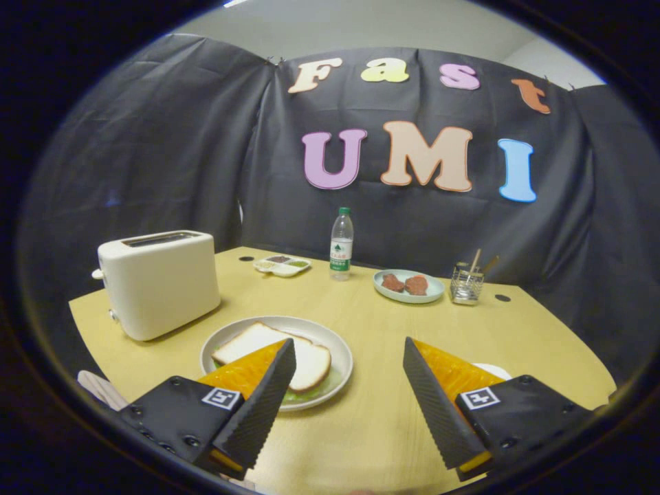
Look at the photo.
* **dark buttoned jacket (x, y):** Not found
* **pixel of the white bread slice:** (307,357)
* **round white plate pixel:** (342,352)
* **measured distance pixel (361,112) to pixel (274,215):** 73 centimetres
